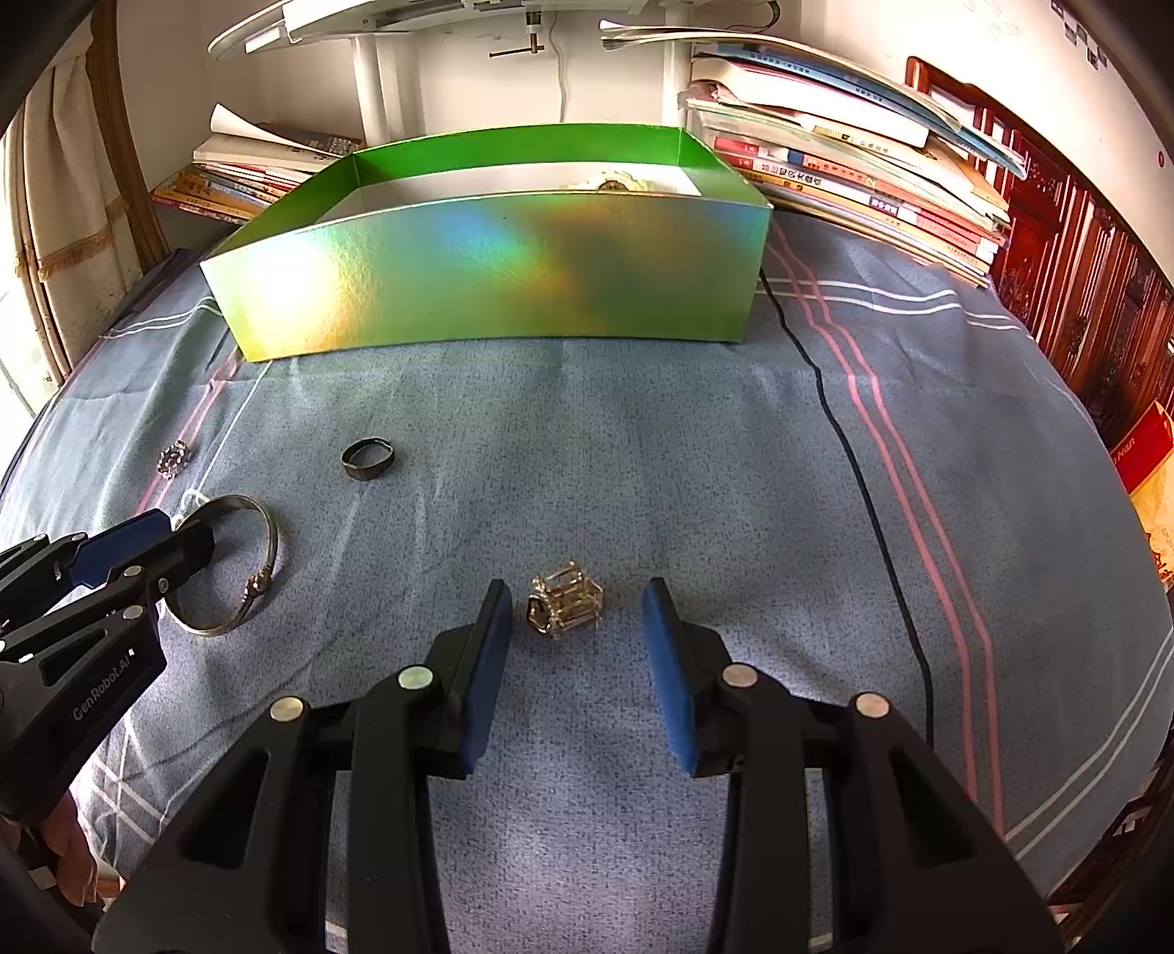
> If the camera pans left, will the shiny green box at (381, 249) drift toward the middle of the frame?
(A) yes
(B) no
(A) yes
> If each half of the frame held a separate inventory, which half's inventory, left or right, would contain the shiny green box at (381, 249)?
(A) right
(B) left
(B) left
